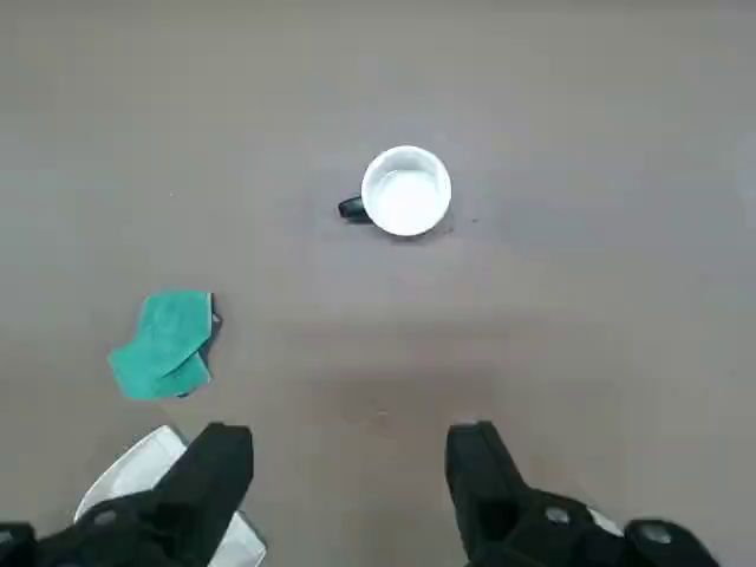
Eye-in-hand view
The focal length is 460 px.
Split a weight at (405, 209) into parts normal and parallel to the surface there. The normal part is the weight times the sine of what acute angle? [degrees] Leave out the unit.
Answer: 89
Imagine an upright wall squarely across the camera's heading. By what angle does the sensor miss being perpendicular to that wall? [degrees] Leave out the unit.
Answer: 5
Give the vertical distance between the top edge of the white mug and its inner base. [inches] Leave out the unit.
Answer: 3.1
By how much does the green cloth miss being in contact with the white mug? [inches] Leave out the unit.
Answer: 7.7
